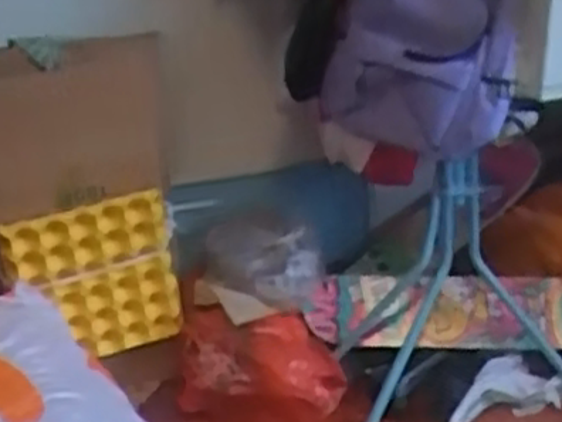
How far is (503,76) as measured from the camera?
1.485 meters

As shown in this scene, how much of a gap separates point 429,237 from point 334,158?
23.7 cm

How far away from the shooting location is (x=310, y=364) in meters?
1.769

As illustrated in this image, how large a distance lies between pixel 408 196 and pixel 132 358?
2.153ft

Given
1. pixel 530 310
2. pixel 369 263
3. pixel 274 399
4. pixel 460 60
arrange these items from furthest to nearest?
pixel 369 263 → pixel 530 310 → pixel 274 399 → pixel 460 60

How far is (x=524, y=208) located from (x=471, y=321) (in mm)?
286

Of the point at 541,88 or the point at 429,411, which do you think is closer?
the point at 541,88

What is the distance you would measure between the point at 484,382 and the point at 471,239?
0.894 feet

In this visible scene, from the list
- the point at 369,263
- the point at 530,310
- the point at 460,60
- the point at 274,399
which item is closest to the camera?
the point at 460,60

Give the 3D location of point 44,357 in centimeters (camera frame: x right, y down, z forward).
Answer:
(-37.9, 23.5, 150.0)

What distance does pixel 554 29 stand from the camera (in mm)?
1503

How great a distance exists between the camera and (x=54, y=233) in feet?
5.430

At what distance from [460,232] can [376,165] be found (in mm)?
203

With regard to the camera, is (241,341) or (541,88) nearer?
(541,88)

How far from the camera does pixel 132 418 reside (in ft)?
5.012

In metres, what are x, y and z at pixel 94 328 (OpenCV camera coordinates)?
(-0.345, 0.218, 1.728)

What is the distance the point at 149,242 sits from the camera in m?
1.726

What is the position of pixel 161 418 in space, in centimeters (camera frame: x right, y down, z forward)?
(-22.2, 38.4, 173.8)

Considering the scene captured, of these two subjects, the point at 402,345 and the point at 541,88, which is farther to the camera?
the point at 402,345

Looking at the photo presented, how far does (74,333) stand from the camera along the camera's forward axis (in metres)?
1.717

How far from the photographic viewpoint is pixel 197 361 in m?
1.730

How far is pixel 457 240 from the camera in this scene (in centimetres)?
176.7

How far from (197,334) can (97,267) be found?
22.8 centimetres
